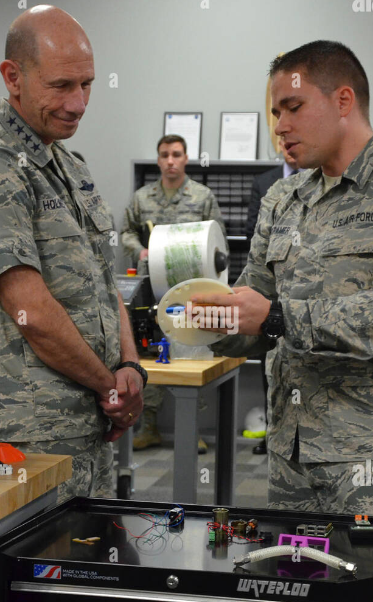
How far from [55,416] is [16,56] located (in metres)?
0.76

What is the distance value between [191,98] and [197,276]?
142 inches

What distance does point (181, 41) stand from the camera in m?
6.25

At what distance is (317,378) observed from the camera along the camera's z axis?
1.81 m

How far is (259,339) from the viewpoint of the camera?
196cm

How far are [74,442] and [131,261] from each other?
4222mm

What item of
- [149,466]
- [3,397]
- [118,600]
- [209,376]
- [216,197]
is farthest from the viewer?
[216,197]

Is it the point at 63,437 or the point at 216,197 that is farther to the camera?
the point at 216,197

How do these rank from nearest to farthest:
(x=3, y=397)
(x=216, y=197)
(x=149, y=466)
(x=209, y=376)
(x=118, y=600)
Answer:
(x=118, y=600)
(x=3, y=397)
(x=209, y=376)
(x=149, y=466)
(x=216, y=197)

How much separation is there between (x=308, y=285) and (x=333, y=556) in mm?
723

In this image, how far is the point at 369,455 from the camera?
173 cm

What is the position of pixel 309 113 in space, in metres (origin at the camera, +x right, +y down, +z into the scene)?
(0.25, -0.38, 1.78)

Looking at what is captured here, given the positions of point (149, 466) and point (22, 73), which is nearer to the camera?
point (22, 73)

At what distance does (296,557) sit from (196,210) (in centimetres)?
452

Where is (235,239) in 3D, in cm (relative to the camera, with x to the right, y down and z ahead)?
(33, -41, 587)

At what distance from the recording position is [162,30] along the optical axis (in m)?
6.27

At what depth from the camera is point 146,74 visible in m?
6.30

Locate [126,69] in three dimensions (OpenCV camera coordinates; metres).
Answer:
(-0.42, -1.64, 6.32)

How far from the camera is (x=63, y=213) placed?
1.89 m

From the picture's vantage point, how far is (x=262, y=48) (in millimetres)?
6124

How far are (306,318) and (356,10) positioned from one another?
4.84m

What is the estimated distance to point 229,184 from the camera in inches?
236

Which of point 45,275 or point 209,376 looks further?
point 209,376
